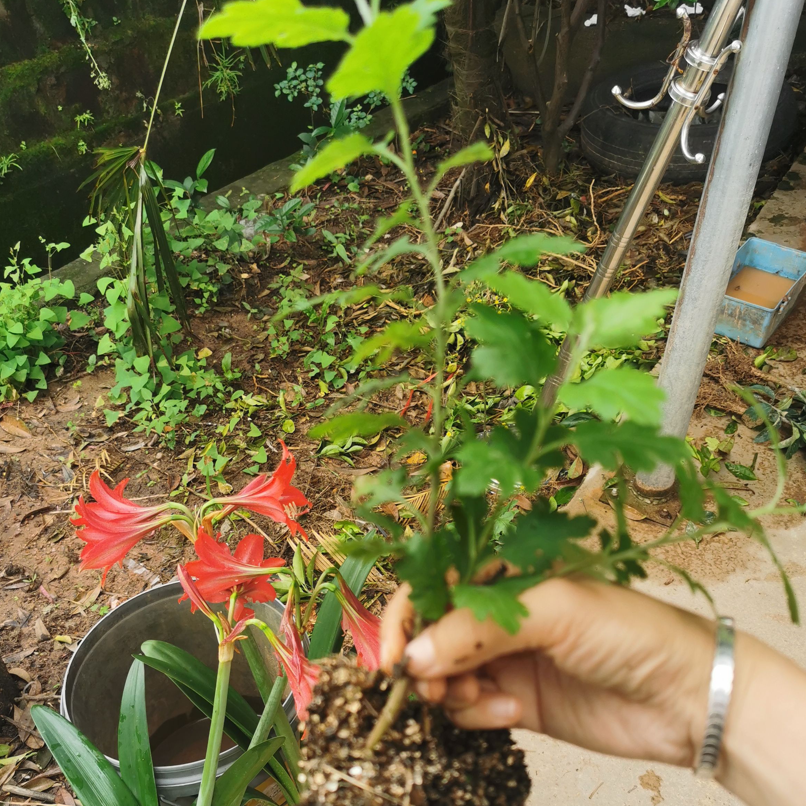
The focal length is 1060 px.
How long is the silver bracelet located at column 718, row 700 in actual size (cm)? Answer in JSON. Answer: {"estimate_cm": 7.1}
